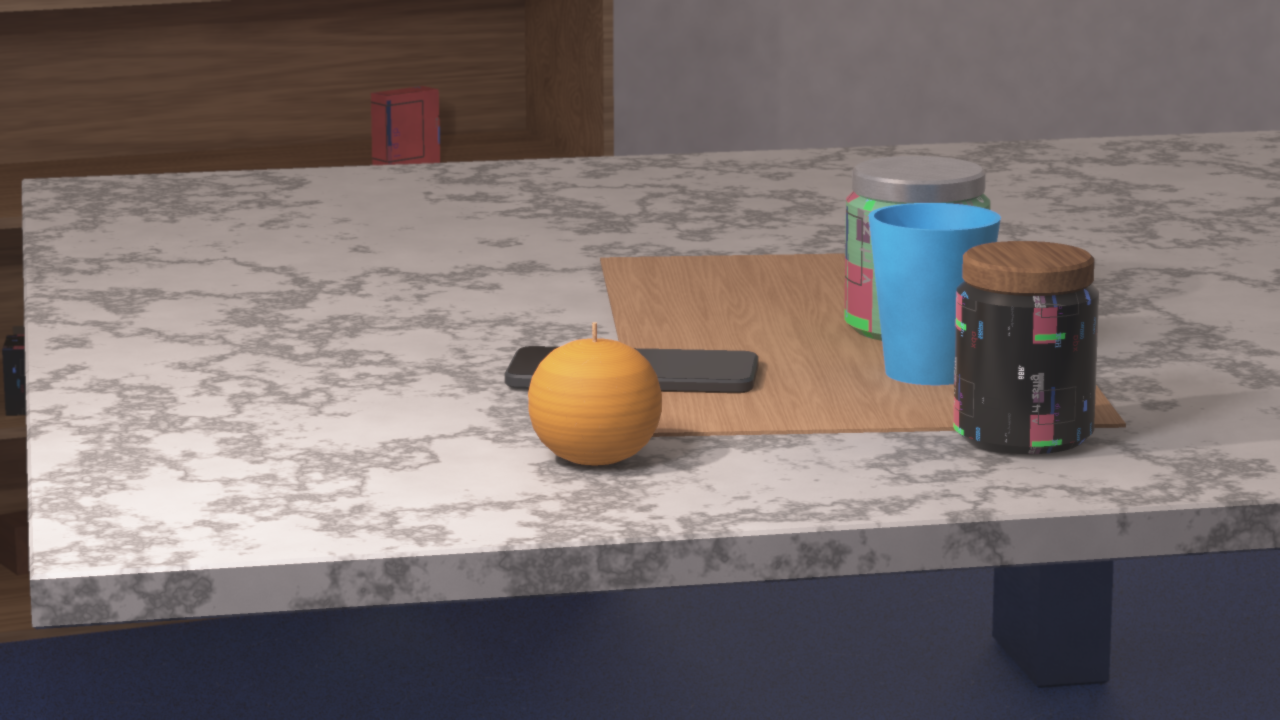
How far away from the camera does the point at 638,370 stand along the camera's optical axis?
1676 mm

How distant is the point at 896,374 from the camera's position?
1853mm

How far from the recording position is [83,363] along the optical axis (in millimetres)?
1905

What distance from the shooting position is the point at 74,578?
1.526 meters

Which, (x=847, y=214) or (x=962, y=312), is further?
(x=847, y=214)

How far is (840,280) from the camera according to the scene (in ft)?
6.882

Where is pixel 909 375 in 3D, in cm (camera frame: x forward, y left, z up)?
(184.6, -15.5, -0.9)

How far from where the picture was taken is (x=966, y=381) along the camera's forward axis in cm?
171.2

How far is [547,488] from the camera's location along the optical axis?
165.7cm

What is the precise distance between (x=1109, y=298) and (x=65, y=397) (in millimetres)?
673

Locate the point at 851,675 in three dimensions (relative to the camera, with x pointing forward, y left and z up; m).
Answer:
(3.269, -0.216, -0.322)

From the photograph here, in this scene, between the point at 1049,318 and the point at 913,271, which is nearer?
the point at 1049,318

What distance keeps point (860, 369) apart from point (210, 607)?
0.489 m

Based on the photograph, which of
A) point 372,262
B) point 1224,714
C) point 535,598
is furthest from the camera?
point 535,598

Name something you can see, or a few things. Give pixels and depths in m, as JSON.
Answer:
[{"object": "cup", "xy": [923, 283], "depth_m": 1.822}]

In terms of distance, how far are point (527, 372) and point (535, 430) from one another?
155 millimetres

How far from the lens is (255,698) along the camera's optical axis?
320.9 cm

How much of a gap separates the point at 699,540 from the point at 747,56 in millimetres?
3780
